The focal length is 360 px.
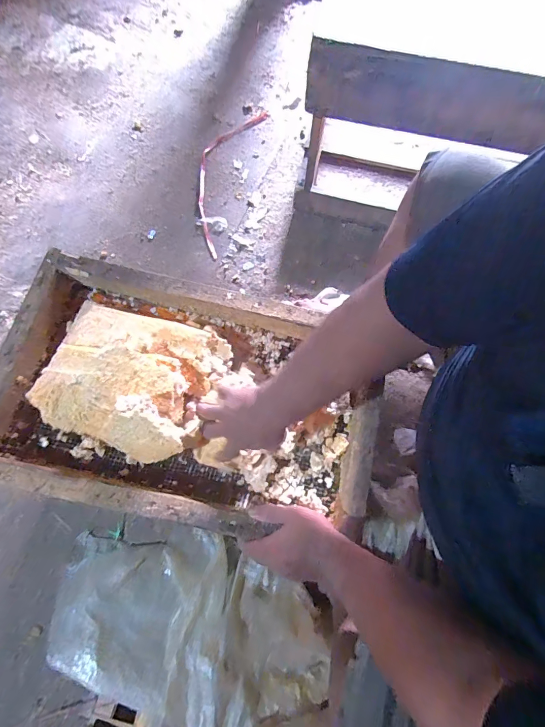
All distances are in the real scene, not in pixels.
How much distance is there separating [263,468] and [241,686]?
38.2cm

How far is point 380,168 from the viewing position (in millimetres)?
929

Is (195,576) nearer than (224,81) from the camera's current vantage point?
Yes

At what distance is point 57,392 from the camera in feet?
1.86

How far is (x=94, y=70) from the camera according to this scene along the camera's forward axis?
1.05 metres

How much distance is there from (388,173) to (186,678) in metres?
1.18

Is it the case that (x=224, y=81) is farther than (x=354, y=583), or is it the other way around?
(x=224, y=81)

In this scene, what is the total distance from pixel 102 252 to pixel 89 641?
0.84 metres

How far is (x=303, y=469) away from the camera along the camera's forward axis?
60.3cm

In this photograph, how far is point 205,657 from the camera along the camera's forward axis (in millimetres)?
614

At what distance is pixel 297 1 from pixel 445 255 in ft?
4.64

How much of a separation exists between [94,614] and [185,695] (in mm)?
221

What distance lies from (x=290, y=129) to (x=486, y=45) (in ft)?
1.62

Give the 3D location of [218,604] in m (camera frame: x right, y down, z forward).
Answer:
(-0.099, 0.443, 0.658)

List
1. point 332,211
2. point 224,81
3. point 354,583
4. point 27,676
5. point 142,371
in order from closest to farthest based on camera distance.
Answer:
point 354,583, point 142,371, point 27,676, point 332,211, point 224,81

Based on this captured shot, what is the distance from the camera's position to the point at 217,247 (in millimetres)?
929

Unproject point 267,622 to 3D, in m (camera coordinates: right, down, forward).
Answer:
(-0.009, 0.449, 0.620)

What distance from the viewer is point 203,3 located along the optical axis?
1167 millimetres

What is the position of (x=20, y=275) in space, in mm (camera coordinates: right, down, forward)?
(-633, -220, 898)

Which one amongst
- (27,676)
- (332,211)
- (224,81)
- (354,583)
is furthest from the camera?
(224,81)

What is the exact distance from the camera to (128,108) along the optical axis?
1.03 m

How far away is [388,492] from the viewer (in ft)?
2.45

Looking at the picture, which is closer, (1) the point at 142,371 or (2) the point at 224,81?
(1) the point at 142,371
